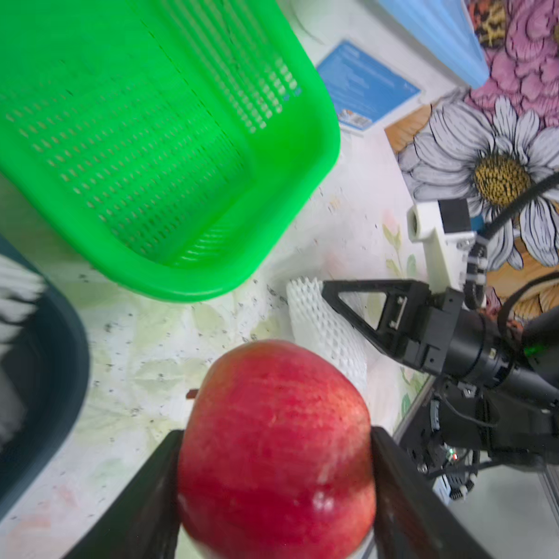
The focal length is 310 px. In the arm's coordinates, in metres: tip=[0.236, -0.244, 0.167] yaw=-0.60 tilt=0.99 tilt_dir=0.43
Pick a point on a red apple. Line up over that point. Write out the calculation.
Red apple: pixel (275, 462)
Spot straight below the gripper: (280, 447)
Offset right in the image ~ -0.018 m
Offset up in the image ~ 0.001 m
Image right, in the arm's axes = (cos(yaw), sin(yaw)) = (cos(-0.60), sin(-0.60)) = (0.825, -0.565)
Image up, in the arm's axes = (-sin(yaw), cos(yaw)) = (0.565, 0.825)
Move = offset right * image right + offset up * image up = -0.018 * (0.825, -0.565) + 0.001 * (0.565, 0.825) = (-0.014, 0.011) m
Target = tip + move = (0.236, -0.244) + (-0.014, 0.011) = (0.222, -0.233) m
Distance to move = sqrt((-0.014)**2 + 0.011**2) = 0.018 m
Lined up already (within 0.02 m)? 0.018 < 0.02, so yes
